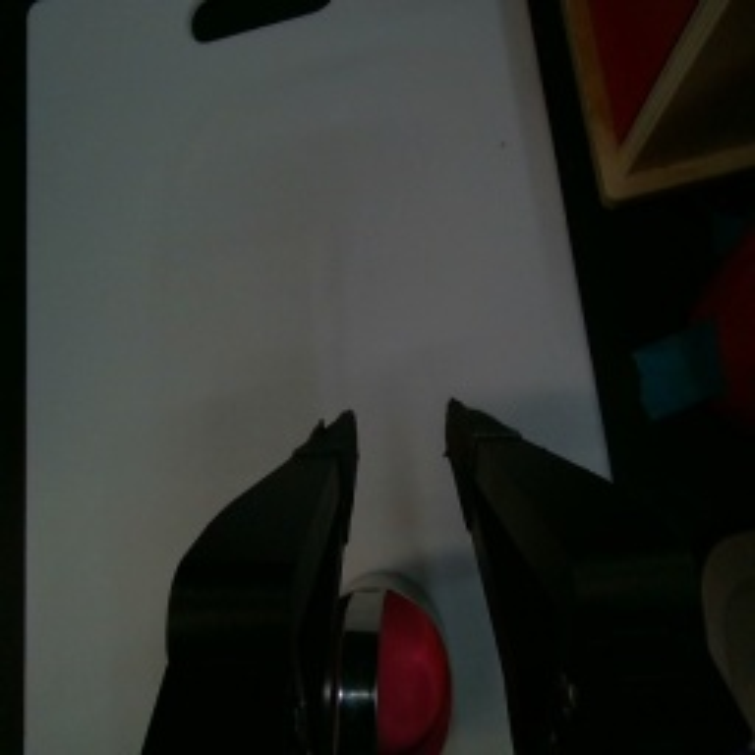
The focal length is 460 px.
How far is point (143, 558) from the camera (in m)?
0.23
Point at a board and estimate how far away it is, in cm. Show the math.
Position in the image: (263, 266)
Endpoints: (28, 377), (591, 377)
Size in the image = 591 - 28 = 563 px
Physical size ≈ 29.1 cm
Distance from the camera = focal length × physical size / size in the image = 460 × 29.1 / 563 = 23.8 cm
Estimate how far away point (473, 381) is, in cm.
22.1
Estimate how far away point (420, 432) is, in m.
0.22
